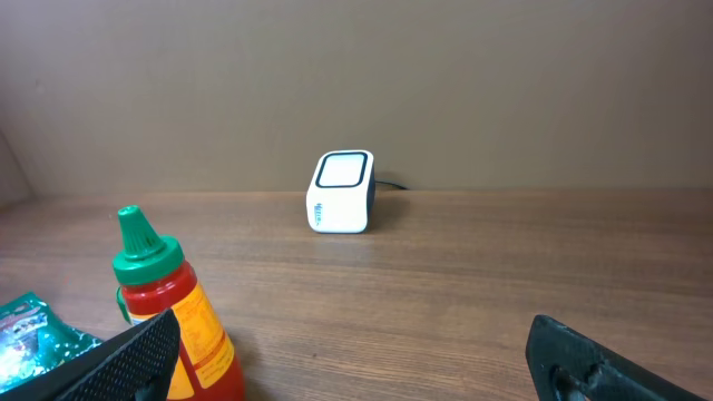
Q: A guess about which side of the bottle @ (159, 287) the white cube scanner is on turned out correct. Which side was guessed, right or left?
A: Right.
Q: Tap the bottle @ (159, 287) on its left side, camera view. Does the bottle @ (159, 287) end up farther or closer, relative to the green packet @ (40, 343)?
A: Farther.
Q: Using top-left origin pixel coordinates, which of the white cube scanner or the bottle @ (159, 287) has the minimum vertical coordinate?
A: The white cube scanner.
Q: When laying out callouts, which side of the green packet @ (40, 343), left or right, is nearer the gripper?
A: Right.
Q: When painting this scene from back to front, would the bottle @ (159, 287) be painted before the white cube scanner?
A: No.
Q: Assuming the bottle @ (159, 287) and the white cube scanner were identical in real size, which would cover fewer pixels, the bottle @ (159, 287) or the white cube scanner?
A: The white cube scanner.
